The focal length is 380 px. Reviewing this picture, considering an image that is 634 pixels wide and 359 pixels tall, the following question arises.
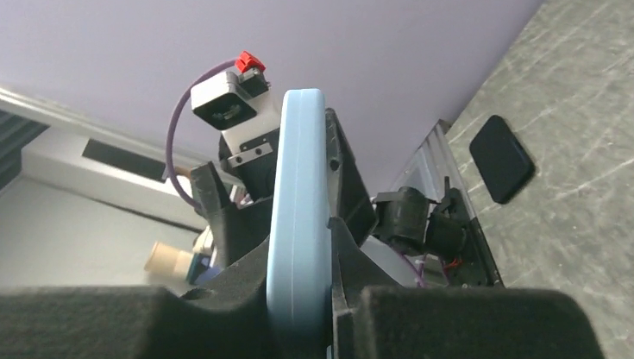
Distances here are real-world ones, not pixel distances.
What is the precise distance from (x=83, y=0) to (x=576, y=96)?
79.8 cm

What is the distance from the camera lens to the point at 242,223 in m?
0.32

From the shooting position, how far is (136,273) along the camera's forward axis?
2.96m

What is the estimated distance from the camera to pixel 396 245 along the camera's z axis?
0.53m

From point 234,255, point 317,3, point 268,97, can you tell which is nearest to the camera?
point 234,255

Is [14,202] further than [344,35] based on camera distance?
Yes

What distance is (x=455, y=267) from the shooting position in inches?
22.28

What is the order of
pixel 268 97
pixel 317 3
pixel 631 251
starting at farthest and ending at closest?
pixel 317 3 → pixel 631 251 → pixel 268 97

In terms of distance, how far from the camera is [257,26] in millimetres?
675

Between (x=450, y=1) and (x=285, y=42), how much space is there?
300 millimetres

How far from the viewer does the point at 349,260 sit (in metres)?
0.10

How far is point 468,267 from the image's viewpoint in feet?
1.77

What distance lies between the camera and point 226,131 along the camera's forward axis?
0.33m

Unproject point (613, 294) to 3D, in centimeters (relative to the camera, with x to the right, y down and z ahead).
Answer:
(28.1, 10.9, 34.3)

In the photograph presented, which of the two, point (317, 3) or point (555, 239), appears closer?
point (555, 239)

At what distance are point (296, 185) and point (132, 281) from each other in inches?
127.42

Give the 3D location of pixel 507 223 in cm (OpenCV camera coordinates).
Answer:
(26.2, 6.0, 50.5)

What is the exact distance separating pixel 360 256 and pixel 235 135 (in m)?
0.26

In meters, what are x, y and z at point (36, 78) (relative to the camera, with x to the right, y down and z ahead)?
(-0.566, -0.204, 0.762)

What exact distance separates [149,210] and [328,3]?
10.319ft

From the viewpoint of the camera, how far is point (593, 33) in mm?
465

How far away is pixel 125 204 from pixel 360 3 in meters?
3.24

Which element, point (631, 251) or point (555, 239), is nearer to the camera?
point (631, 251)
